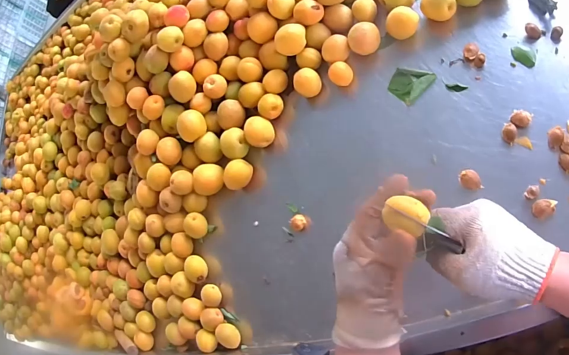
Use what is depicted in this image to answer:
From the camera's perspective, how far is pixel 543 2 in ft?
1.182

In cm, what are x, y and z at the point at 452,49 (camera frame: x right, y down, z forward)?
(21.5, -17.1, 42.4)

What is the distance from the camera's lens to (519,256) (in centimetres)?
22.9

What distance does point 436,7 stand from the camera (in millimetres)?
406

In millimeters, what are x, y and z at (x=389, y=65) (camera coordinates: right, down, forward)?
(139, -154, 466)

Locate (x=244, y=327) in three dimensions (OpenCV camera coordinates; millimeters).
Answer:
(-71, 222, 519)

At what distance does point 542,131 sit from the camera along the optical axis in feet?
1.140

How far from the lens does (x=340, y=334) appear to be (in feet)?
0.958

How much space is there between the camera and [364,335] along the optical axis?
0.902ft

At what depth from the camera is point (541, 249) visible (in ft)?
0.770

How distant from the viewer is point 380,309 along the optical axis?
26.5 cm

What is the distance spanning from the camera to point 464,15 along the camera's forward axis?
0.423 metres
